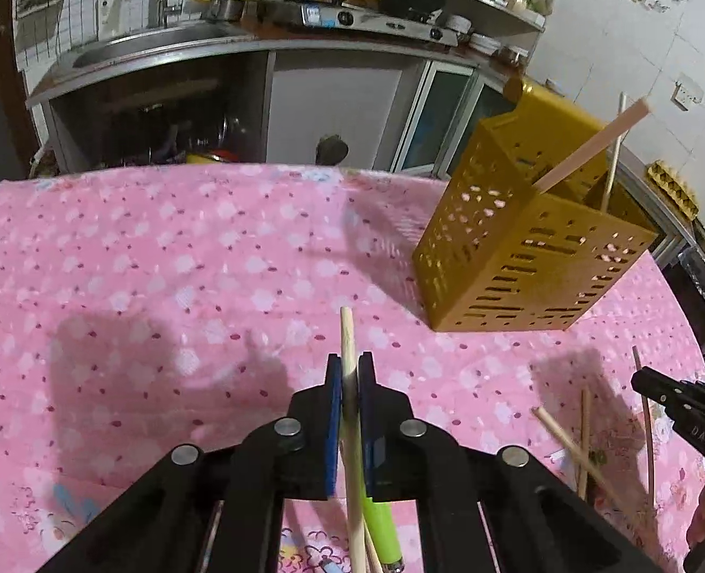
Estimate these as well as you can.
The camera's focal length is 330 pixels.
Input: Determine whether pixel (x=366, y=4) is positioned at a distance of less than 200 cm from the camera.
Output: yes
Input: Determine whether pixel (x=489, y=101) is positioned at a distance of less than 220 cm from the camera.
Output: yes
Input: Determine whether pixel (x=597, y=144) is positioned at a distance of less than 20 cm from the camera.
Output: yes
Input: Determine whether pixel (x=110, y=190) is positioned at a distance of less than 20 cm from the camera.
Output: no
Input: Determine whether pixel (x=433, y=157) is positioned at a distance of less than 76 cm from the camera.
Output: no
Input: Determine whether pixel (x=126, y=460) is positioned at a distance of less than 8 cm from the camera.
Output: no
